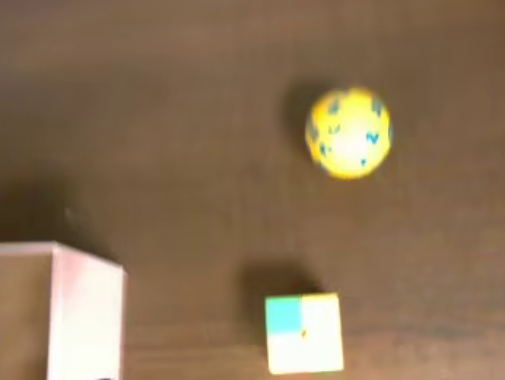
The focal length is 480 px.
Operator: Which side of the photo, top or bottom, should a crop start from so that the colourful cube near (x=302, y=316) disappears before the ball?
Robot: bottom
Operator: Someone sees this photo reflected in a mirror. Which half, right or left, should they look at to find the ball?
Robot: left
